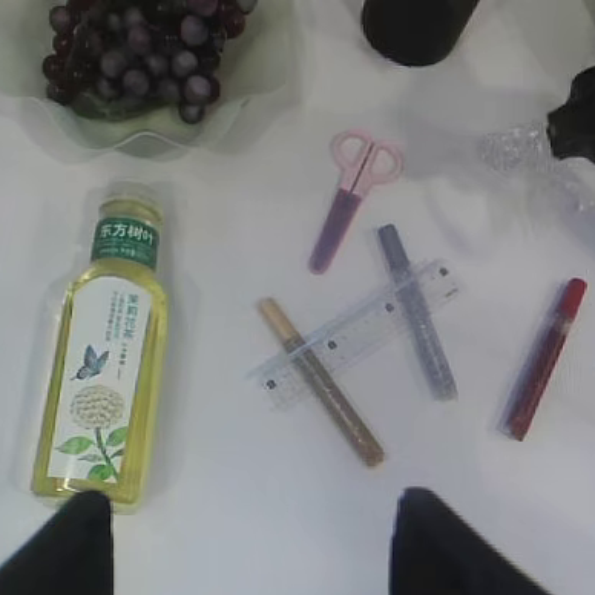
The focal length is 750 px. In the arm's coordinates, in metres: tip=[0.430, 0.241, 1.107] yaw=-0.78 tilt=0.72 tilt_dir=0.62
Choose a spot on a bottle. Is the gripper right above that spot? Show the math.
Bottle: pixel (109, 373)
Spot straight below the gripper: (160, 589)
Error right in the image: about -0.035 m
Error up in the image: about 0.111 m
Image right, in the arm's axes = (cos(yaw), sin(yaw)) = (cos(-0.78), sin(-0.78)) = (0.711, -0.703)
Image up, in the arm's axes = (-sin(yaw), cos(yaw)) = (0.703, 0.711)
Move = error right * image right + error up * image up = -0.035 * (0.711, -0.703) + 0.111 * (0.703, 0.711) = (0.053, 0.104) m
New position = tip + move = (0.430, 0.241) + (0.053, 0.104) = (0.483, 0.345) m
Length of the move = sqrt(0.053^2 + 0.104^2) = 0.117 m
Lined up (within 0.02 m)? 0.117 >= 0.02, so no
